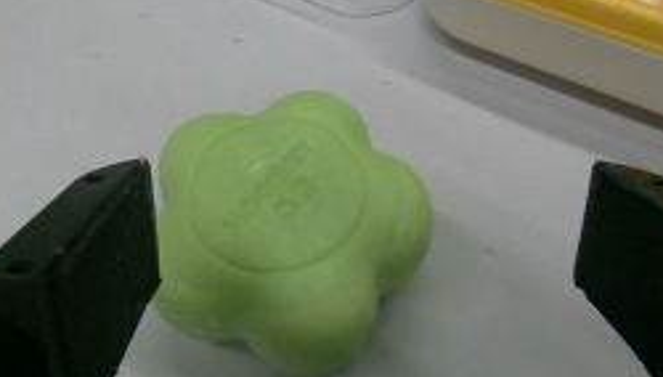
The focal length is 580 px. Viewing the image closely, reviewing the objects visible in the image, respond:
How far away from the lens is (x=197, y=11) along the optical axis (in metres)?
0.202

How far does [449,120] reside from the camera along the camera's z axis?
174 millimetres

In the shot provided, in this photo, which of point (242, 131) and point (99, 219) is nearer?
point (99, 219)

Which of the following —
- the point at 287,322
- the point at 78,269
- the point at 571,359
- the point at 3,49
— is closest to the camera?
the point at 78,269

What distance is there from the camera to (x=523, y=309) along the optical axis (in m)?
0.144

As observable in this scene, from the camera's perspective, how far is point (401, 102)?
17.9 cm

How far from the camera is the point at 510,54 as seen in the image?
174 mm

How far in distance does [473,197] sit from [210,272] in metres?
0.079

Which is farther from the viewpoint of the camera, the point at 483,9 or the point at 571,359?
the point at 483,9

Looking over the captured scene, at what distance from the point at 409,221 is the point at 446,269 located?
0.033 m

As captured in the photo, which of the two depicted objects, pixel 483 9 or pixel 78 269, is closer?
pixel 78 269

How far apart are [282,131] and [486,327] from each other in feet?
0.224

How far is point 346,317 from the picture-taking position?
0.370ft

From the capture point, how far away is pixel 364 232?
118 mm

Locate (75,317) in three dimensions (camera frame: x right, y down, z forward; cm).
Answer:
(-3.0, 1.5, 6.7)

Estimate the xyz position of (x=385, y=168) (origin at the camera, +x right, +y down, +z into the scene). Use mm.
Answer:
(12, -4, 126)

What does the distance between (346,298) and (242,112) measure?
0.085 meters

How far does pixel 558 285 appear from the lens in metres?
0.147

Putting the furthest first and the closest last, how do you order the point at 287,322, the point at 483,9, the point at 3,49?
the point at 3,49 → the point at 483,9 → the point at 287,322

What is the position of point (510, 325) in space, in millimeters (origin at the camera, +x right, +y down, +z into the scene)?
(43, 33, 142)

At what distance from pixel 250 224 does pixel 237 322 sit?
2.0 cm

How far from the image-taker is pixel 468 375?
13.6 cm
